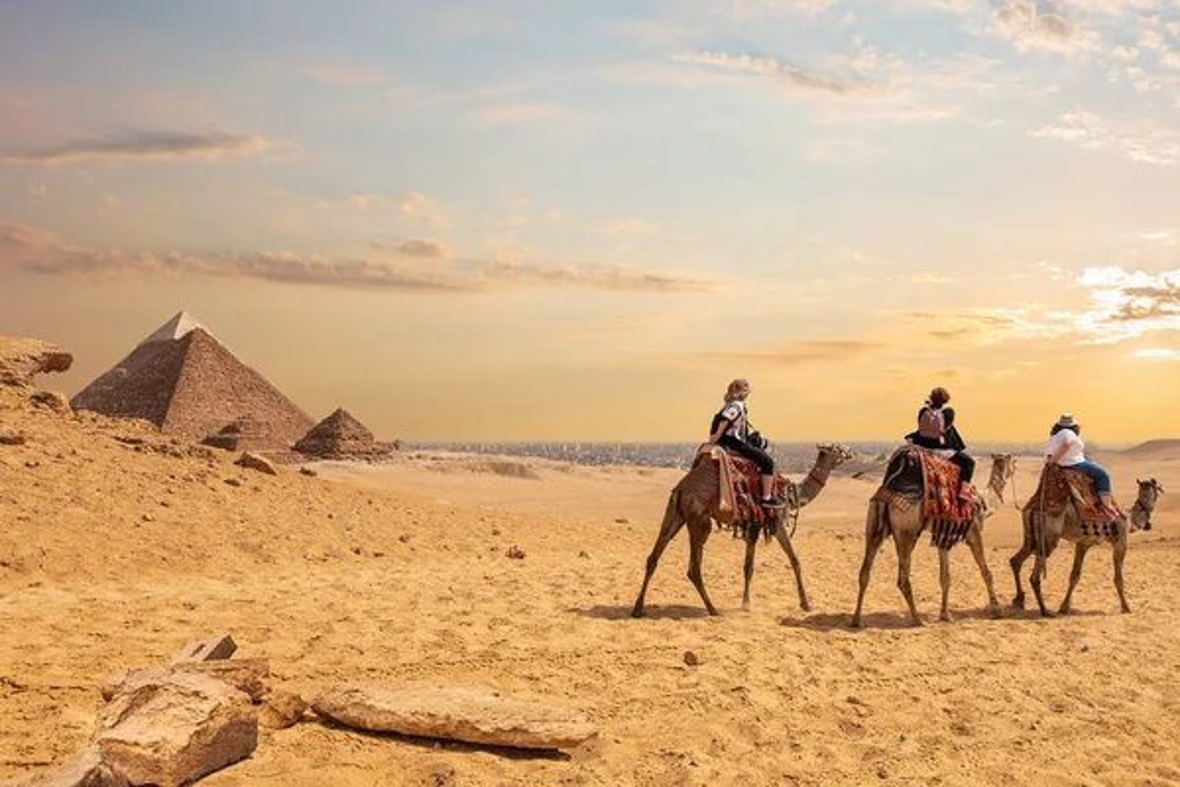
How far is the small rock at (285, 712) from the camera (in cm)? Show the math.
Endpoints: (257, 707), (307, 707)
Actual span ~ 30.8 cm
Span in pixels = 307 - 257 = 50 px
Focal length ~ 900 px
Distance from the camera = focal length * actual span / span in pixels = 900 * 30.8 / 50 = 554.4 cm
